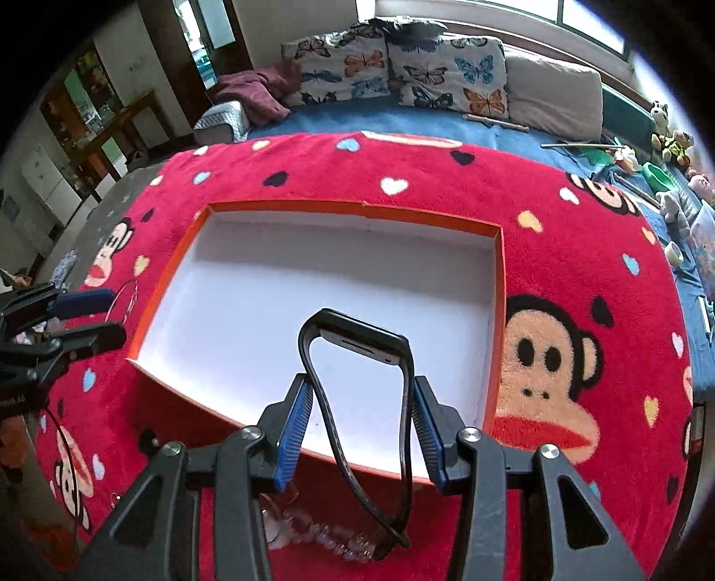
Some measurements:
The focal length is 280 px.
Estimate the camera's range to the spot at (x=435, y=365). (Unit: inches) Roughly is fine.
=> 7 in
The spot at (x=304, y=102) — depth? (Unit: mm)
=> 1130 mm
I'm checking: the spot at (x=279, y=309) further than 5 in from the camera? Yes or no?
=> Yes
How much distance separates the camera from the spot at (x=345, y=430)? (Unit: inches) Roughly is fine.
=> 7 in
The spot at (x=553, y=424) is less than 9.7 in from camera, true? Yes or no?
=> Yes
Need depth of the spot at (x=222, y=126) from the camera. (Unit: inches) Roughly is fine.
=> 35 in
